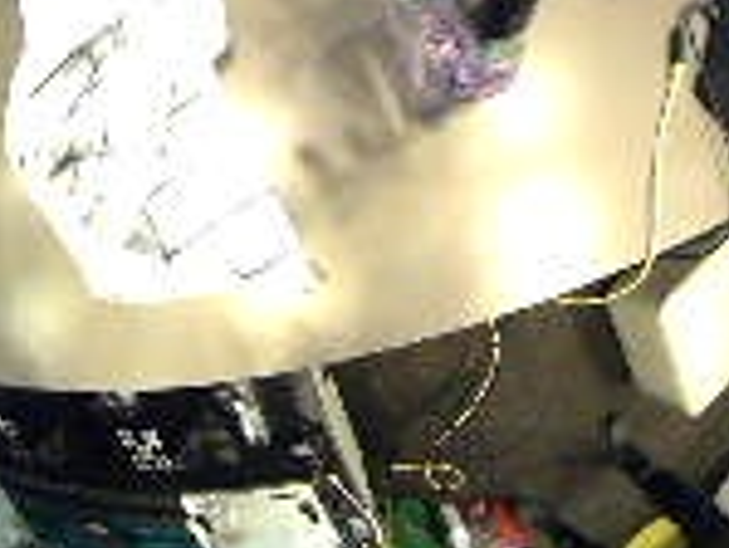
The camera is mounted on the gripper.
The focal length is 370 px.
1. Which of these two is further from the camera: the spot at 467,428, the spot at 398,296?
spot at 467,428
2. How far back from the lens is the spot at 325,168? Give it in centimetres. Roughly is fine. Digits only.
34
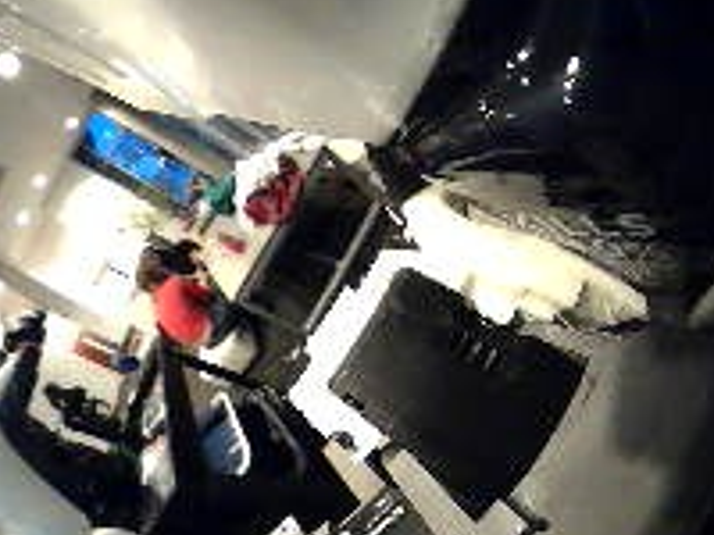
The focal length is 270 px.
3. Which of these two is further from the camera: the spot at 230,326, the spot at 58,344?
spot at 58,344
4. How far back from the lens is the spot at 94,354? Give it in centimetres. Roughly is fine. Digits only.
343
